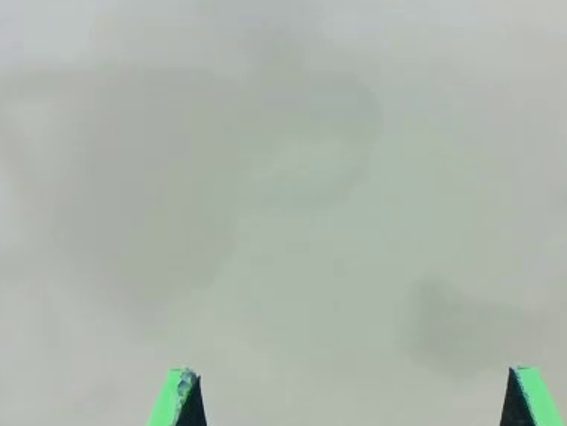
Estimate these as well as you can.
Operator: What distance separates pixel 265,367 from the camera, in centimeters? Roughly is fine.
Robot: 33 centimeters.
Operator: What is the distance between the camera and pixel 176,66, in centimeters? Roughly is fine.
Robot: 38 centimeters.
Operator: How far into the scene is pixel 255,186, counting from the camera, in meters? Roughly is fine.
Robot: 0.35 meters.
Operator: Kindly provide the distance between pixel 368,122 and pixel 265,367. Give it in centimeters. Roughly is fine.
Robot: 17 centimeters.
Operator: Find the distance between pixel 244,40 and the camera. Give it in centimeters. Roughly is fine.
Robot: 37 centimeters.
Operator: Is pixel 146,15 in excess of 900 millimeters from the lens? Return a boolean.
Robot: False
